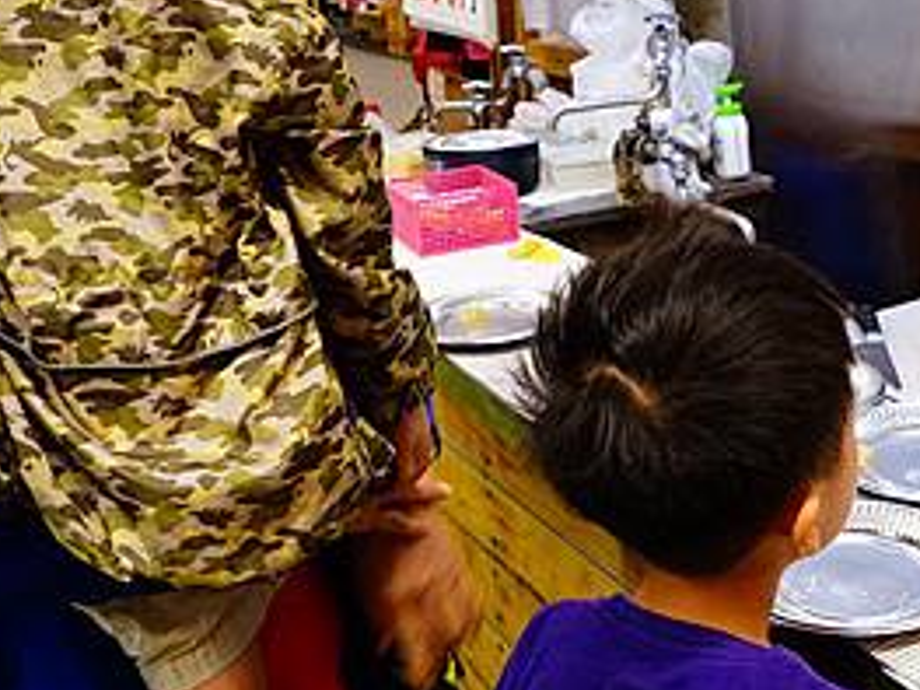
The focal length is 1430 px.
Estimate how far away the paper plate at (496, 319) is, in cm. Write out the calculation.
Opposite edges: (432, 315), (546, 301)
Physical size ≈ 20.8 cm
Apparent size = sqrt((546 - 432)^2 + (315 - 301)^2) = 115 px
Depth = focal length * physical size / apparent size = 1430 * 20.8 / 115 = 258.6 cm
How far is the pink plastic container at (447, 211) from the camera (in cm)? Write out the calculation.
Opposite edges: (391, 210), (520, 210)
Physical size ≈ 29.1 cm
Apparent size = 520 - 391 = 129 px
Depth = focal length * physical size / apparent size = 1430 * 29.1 / 129 = 322.6 cm
